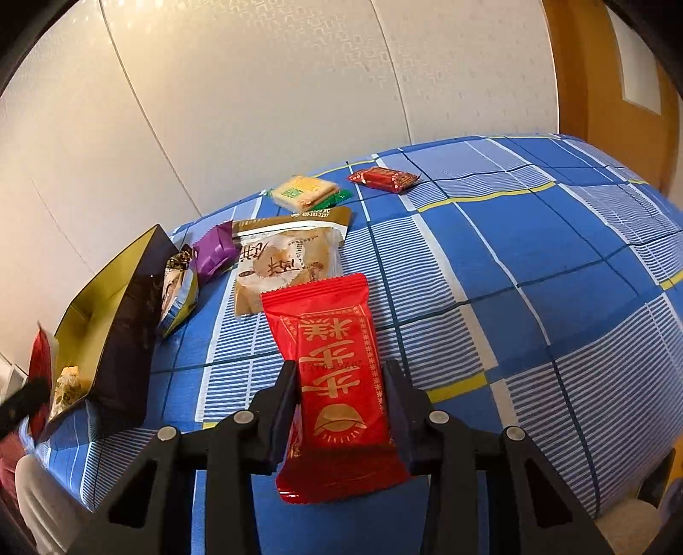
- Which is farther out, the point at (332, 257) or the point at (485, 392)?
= point at (332, 257)
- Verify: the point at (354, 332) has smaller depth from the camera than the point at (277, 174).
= Yes.
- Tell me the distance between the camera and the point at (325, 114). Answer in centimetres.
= 32.1
